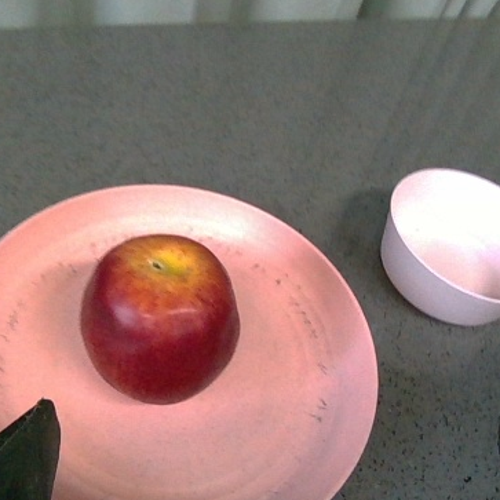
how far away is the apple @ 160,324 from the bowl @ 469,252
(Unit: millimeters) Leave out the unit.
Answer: 270
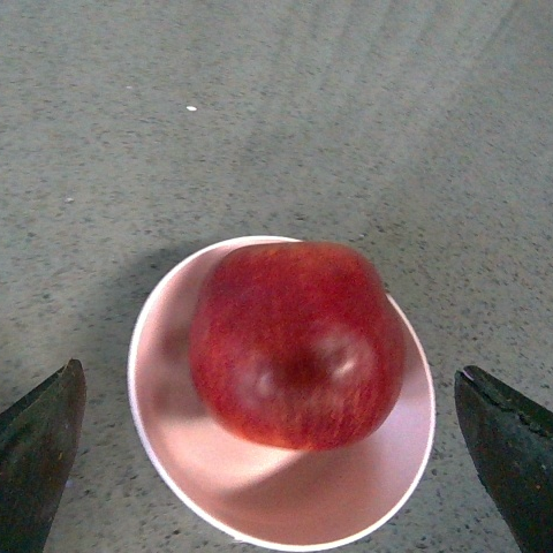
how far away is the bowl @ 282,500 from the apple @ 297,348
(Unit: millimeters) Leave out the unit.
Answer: 73
